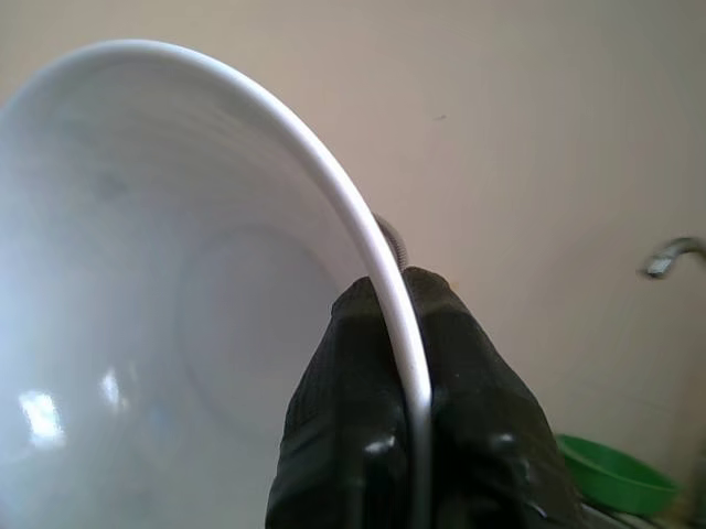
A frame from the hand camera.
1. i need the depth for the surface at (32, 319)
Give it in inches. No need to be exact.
5 inches
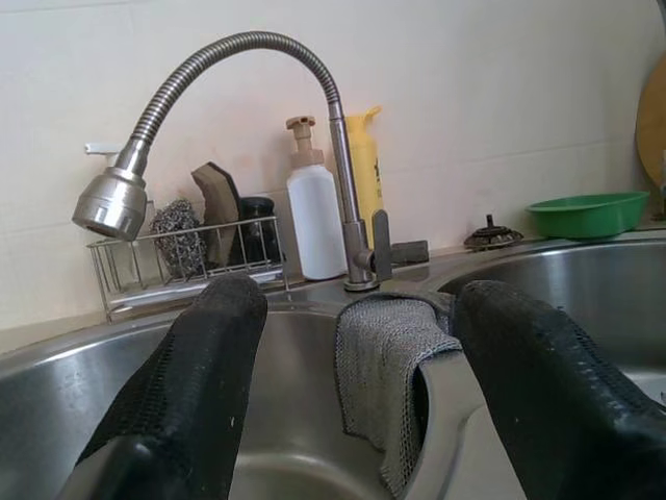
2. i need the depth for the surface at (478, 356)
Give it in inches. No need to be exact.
4 inches
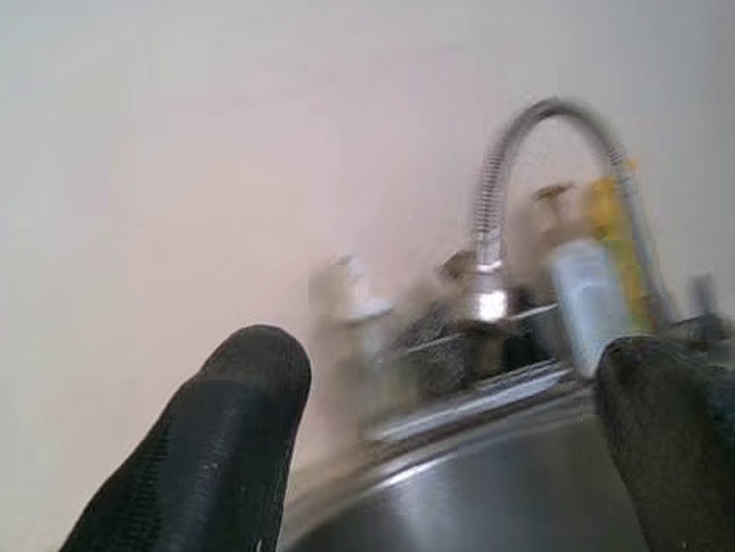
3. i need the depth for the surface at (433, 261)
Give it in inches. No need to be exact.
24 inches
